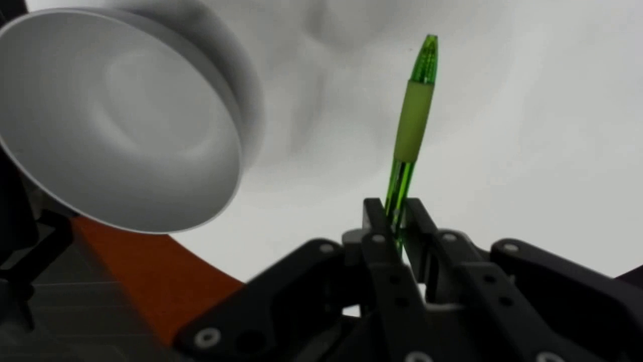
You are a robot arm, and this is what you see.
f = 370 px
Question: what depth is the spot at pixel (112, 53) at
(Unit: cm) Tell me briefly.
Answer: About 27.8 centimetres.

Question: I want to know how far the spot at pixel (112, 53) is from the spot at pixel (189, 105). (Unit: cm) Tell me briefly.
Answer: Around 6.4 centimetres.

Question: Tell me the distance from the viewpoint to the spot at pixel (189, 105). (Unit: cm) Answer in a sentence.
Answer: It's about 30.1 centimetres away.

